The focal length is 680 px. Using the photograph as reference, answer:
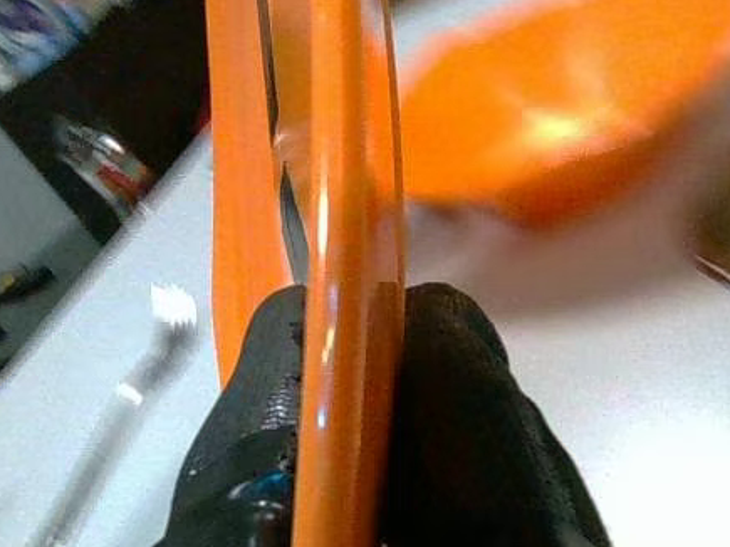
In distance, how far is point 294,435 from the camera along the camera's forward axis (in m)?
0.062

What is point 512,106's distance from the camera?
1.265 ft

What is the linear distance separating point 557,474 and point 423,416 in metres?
0.013

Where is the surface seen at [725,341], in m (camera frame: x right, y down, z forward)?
(0.120, 0.023, 0.237)

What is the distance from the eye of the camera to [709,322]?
0.246 meters

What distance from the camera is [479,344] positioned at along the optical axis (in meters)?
0.075

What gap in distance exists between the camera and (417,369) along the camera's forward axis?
0.236 feet

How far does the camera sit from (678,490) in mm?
208

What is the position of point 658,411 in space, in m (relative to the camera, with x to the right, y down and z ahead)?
(0.096, 0.045, 0.231)

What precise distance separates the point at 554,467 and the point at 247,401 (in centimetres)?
3.0

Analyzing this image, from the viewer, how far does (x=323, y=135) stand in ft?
0.192

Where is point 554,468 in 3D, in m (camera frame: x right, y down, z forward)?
(0.017, 0.018, 0.064)

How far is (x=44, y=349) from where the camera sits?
534mm

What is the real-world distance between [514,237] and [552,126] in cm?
7.8

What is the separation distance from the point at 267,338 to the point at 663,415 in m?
0.192

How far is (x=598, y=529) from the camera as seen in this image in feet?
0.212
